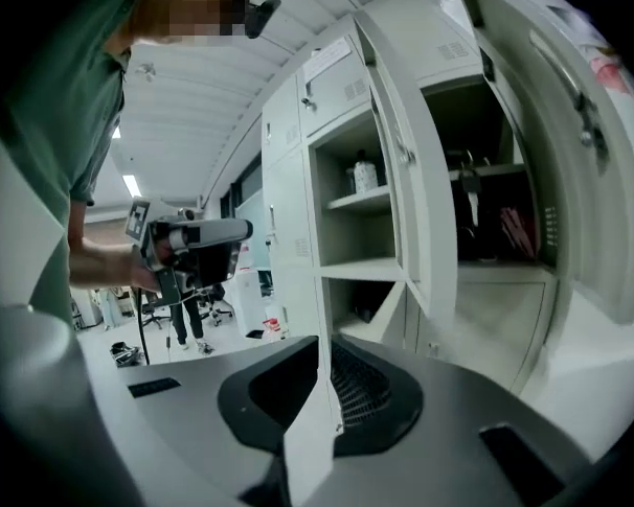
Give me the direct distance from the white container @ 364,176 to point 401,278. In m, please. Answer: 0.316
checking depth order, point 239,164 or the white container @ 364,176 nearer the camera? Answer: white container @ 364,176
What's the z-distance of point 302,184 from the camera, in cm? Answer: 50.7
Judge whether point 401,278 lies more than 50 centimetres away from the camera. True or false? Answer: False
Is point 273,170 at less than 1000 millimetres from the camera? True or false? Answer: True
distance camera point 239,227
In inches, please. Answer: 7.3
